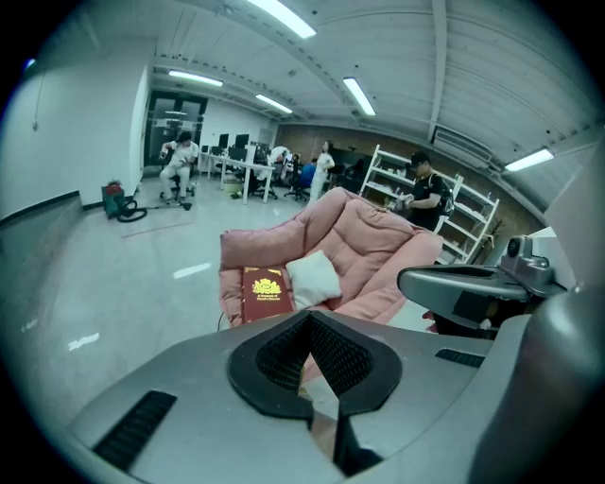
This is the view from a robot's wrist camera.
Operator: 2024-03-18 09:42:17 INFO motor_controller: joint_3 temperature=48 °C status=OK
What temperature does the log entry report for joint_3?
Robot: The log entry reports a temperature of 48 °C for joint_3.
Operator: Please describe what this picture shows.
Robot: A wide-angle view over a grey gripper shows a pink padded chair holding a white cushion and a dark red book, with several people, desks and white shelves in the room behind.
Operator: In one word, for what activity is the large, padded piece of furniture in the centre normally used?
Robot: Sitting
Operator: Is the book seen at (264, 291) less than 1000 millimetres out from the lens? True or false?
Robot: True.
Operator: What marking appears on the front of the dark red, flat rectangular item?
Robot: A gold emblem with lettering
